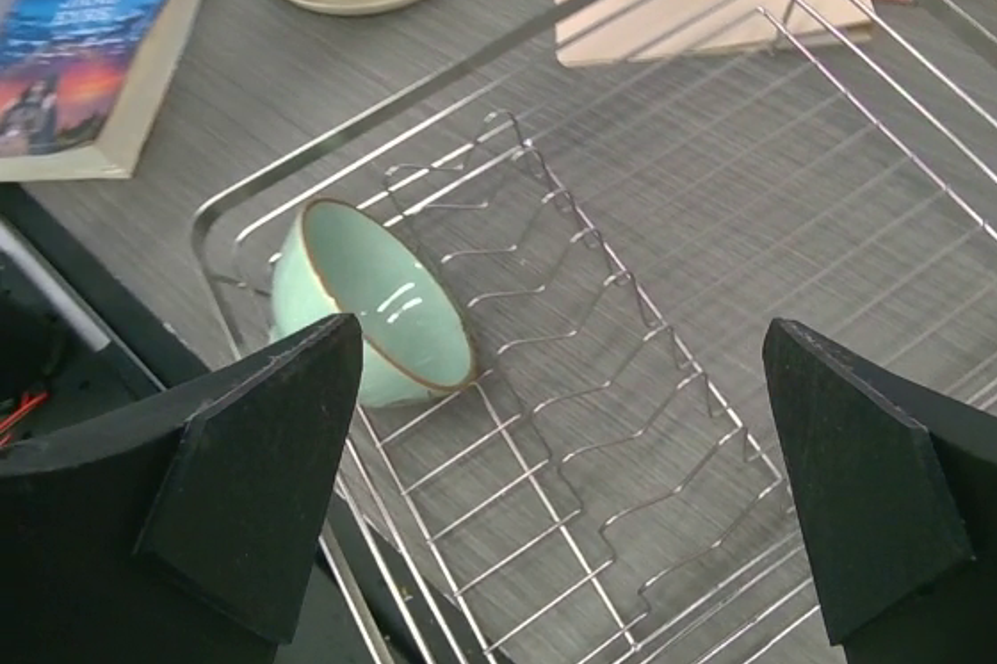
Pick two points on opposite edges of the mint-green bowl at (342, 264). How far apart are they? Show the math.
Physical span ≈ 10.9 cm
Opposite edges: (283, 243), (462, 386)
Span in the image = √((462 - 283)² + (386 - 243)²) = 229 px
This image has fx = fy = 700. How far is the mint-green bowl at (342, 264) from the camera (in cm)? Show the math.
Depth = focal length · physical span / span in the image = 700 · 10.9 / 229 = 33.3 cm
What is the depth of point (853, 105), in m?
0.487
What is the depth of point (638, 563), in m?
0.360
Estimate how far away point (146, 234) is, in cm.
48.1
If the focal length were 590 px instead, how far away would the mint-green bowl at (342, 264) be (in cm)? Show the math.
Depth = focal length · physical span / span in the image = 590 · 10.9 / 229 = 28.1 cm
